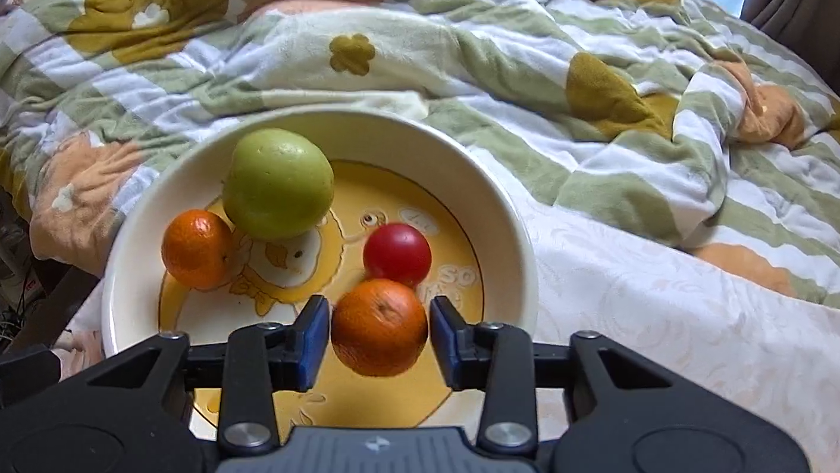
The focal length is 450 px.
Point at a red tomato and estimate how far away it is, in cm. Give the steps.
Position in the image: (398, 252)
Edges: (364, 245), (431, 260)
Apparent span = √((431 − 364)² + (260 − 245)²) = 69 px
Actual span ≈ 3.0 cm
Distance = focal length × actual span ÷ apparent span = 450 × 3.0 ÷ 69 = 19.6 cm
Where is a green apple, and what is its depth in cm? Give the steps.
Position in the image: (279, 185)
Edges: (264, 240), (294, 133)
Apparent span = √((294 − 264)² + (240 − 133)²) = 111 px
Actual span ≈ 5.2 cm
Distance = focal length × actual span ÷ apparent span = 450 × 5.2 ÷ 111 = 21.1 cm
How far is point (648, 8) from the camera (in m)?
0.700
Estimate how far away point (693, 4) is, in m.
0.710
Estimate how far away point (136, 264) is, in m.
0.193
